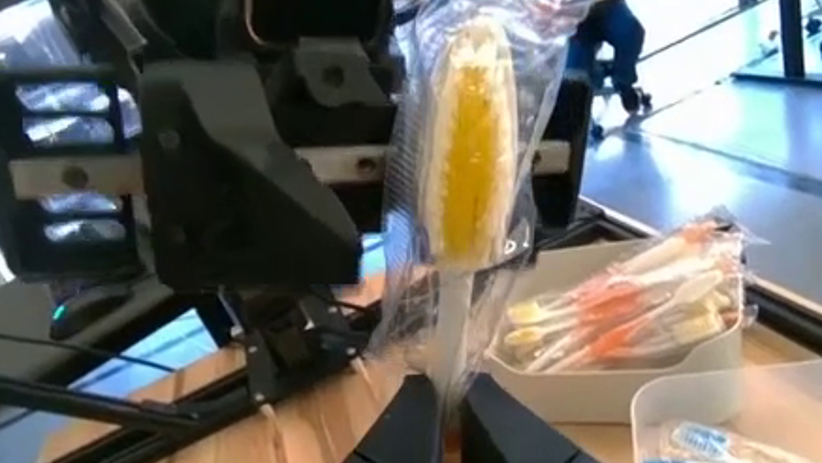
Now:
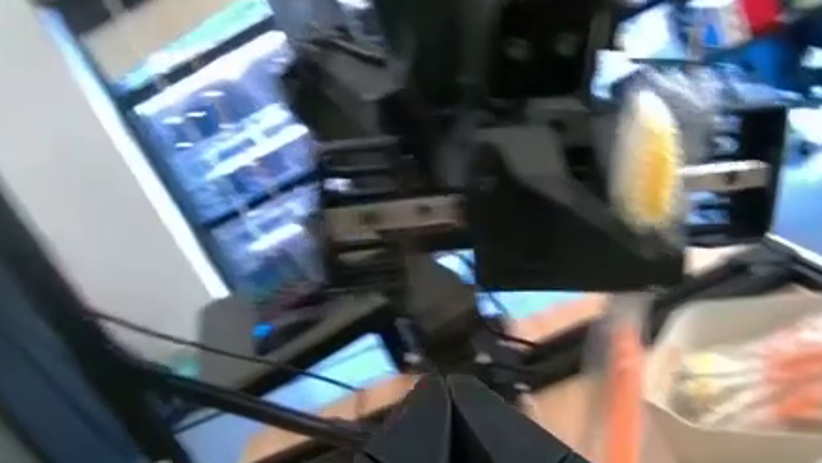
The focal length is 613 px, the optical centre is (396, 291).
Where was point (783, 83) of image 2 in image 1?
[580, 72]
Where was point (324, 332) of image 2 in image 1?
[135, 310]
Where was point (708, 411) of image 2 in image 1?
[532, 358]
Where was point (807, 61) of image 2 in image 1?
[599, 54]
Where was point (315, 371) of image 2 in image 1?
[127, 354]
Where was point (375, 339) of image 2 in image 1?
[196, 314]
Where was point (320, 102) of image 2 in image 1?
[107, 27]
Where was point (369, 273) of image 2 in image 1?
moved
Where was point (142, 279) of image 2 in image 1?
out of view
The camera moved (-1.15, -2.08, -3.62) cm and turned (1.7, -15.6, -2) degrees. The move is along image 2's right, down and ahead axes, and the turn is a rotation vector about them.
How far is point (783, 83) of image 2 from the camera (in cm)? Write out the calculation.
Same point in image 1: (580, 72)
Lens distortion: small
Corrected for the turn = (580, 72) rotated by (-1.7, 15.6, 2) degrees = (789, 75)
Parallax in y = 75 - 83 = -8 px, too small to triangulate
Depth ≈ 273.5 cm
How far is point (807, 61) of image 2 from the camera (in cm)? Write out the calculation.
Same point in image 1: (599, 54)
Lens distortion: small
Corrected for the turn = (599, 54) rotated by (-1.7, 15.6, 2) degrees = (814, 54)
Parallax in x = 814 - 807 = 7 px, too small to triangulate
Depth ≈ 267.2 cm
